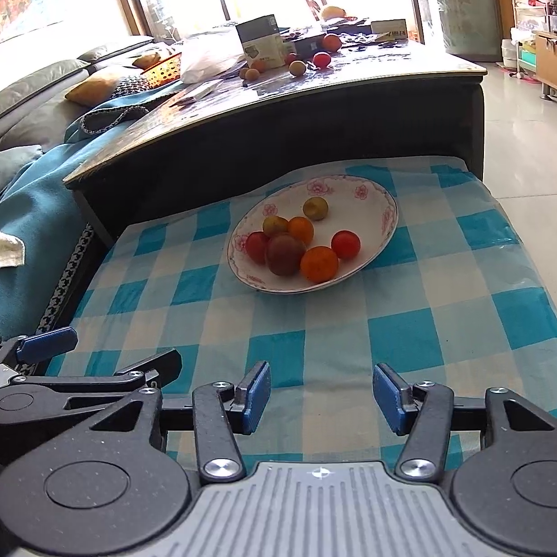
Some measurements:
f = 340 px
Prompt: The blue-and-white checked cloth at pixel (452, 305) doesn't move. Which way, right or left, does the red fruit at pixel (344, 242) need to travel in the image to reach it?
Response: right

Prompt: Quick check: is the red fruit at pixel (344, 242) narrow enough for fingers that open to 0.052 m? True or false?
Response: true

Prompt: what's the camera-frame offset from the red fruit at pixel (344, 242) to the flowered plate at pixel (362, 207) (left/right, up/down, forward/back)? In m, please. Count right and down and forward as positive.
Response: [+0.024, -0.048, +0.054]

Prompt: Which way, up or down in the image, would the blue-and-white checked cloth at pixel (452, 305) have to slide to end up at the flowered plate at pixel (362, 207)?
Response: up

